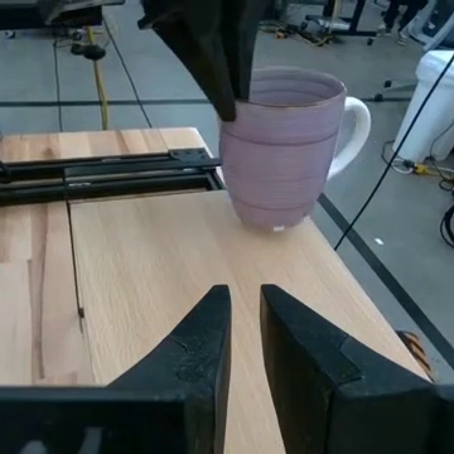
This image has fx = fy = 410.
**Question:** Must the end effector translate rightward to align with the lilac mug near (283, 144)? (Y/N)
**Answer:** Y

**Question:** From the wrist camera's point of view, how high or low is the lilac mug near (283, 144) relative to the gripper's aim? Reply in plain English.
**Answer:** Aligning the fingers with the lilac mug near (283, 144), as seen in the wrist camera, takes a vertical move of 16 mm up.

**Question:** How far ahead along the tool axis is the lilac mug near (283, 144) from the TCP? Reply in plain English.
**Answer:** The lilac mug near (283, 144) lies ahead of the gripper tips, along the gripper axis, by 156 mm.

